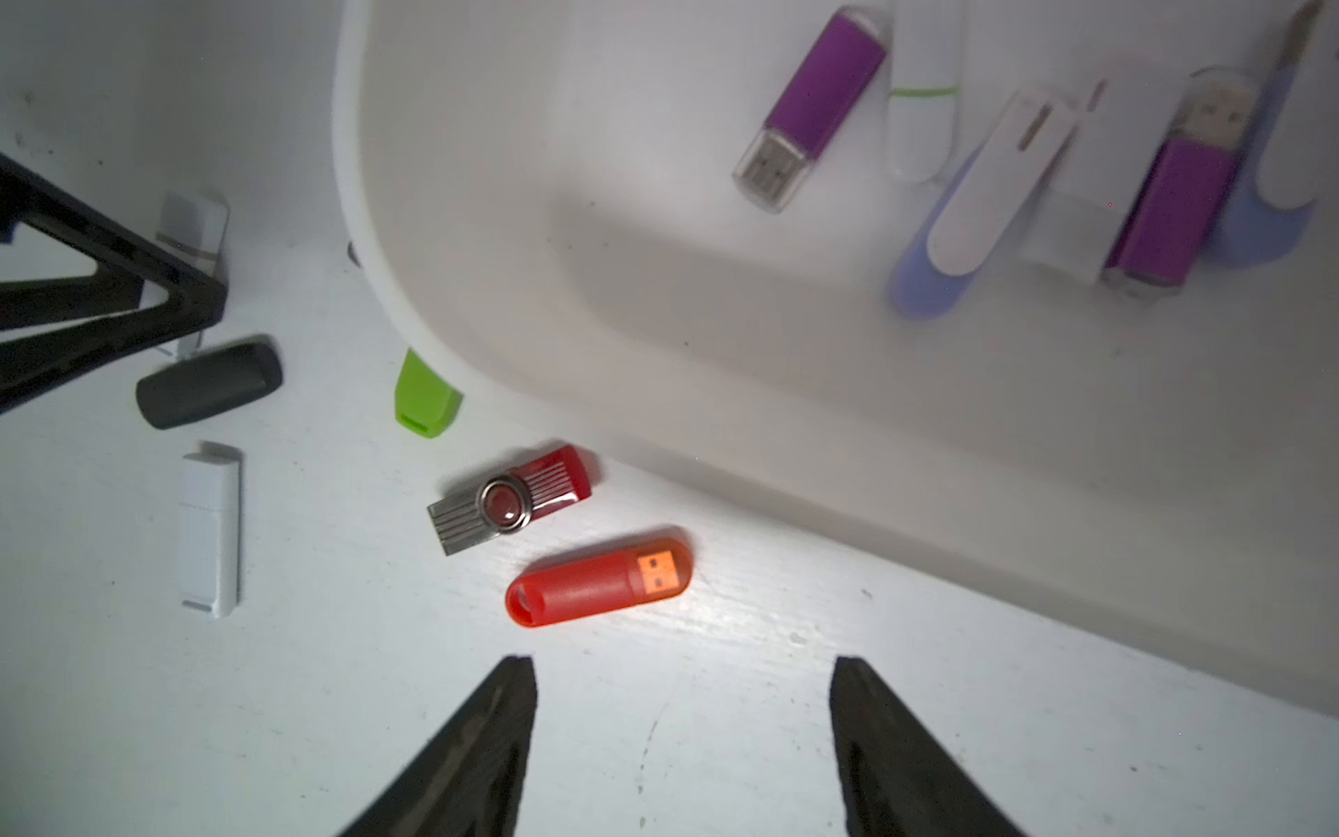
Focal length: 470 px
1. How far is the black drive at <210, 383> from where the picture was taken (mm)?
Estimated at 162 millimeters.
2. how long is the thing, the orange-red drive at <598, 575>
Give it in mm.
64 millimeters end to end.
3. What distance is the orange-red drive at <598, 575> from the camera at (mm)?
Close to 149 millimeters.
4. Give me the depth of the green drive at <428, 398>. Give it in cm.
That's 15.0 centimeters.
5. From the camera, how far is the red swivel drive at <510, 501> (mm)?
Somewhere near 147 millimeters.
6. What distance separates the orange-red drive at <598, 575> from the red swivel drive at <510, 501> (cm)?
Just about 3.5 centimeters.
